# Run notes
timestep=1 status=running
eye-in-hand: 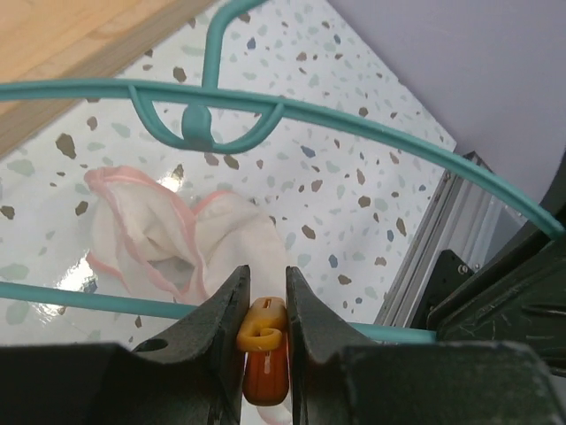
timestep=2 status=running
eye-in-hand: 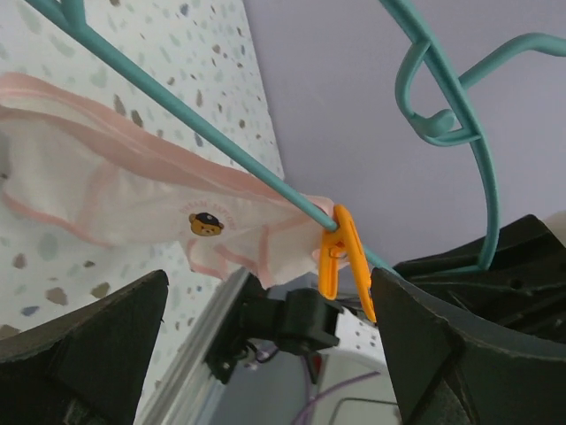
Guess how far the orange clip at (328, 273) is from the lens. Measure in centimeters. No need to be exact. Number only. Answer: 20
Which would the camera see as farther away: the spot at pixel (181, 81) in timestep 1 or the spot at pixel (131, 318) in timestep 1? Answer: spot at pixel (181, 81) in timestep 1
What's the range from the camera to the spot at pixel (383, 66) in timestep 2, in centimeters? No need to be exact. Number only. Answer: 55
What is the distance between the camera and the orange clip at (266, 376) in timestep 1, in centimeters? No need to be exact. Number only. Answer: 9
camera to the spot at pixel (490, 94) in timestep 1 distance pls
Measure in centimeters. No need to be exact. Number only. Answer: 50
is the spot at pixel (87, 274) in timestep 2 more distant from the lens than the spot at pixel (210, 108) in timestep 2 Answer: no
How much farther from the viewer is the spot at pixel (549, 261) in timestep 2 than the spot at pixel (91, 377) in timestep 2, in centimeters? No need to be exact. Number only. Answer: 15
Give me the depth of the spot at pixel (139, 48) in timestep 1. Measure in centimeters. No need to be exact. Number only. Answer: 35
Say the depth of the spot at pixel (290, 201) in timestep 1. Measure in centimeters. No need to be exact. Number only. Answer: 40
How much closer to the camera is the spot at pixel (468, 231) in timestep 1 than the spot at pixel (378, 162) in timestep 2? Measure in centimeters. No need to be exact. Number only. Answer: 12
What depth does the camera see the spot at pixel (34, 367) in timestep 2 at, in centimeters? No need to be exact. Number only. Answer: 7
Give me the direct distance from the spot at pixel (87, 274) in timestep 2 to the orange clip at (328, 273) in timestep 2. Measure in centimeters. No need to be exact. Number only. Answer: 22
